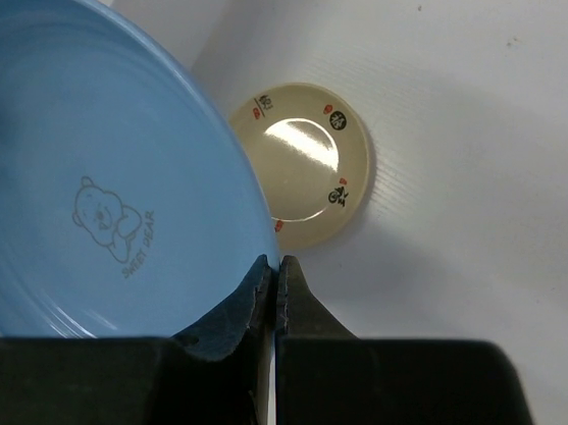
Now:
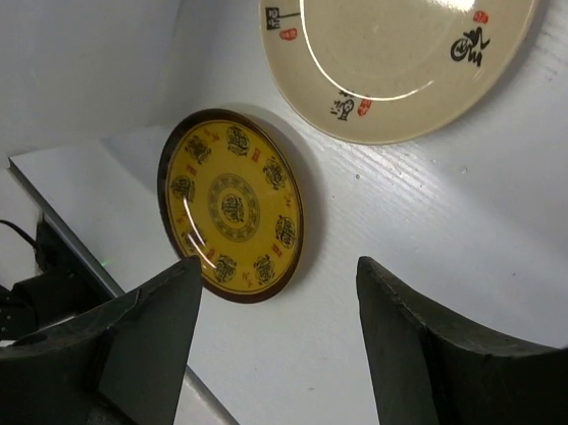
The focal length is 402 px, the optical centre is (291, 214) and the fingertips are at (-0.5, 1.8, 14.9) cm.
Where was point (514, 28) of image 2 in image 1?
[359, 188]
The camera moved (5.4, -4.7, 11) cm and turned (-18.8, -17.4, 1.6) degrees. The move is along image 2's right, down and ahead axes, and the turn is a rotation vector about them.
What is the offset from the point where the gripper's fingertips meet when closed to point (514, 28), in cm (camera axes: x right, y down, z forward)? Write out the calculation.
In image 1: (359, 188)
Lens distortion: small
Corrected for the turn = (359, 188) rotated by (18.8, 17.4, -1.6) degrees = (507, 31)
Shift in x = 507 - 514 = -7 px, too small to triangulate
Estimated depth ≈ 17.7 cm
Right of the camera = (x - centre x) · depth / focal length = (514 - 291) · 17.7 / 402 = 9.8 cm
Down from the camera = (y - centre y) · depth / focal length = (28 - 214) · 17.7 / 402 = -8.2 cm
Offset = (right, down, depth) - fingertips = (9.8, -8.2, 17.7) - (-0.5, 1.8, 14.9) = (10.3, -10.0, 2.8) cm
Would closing now pinch that exact spot? no
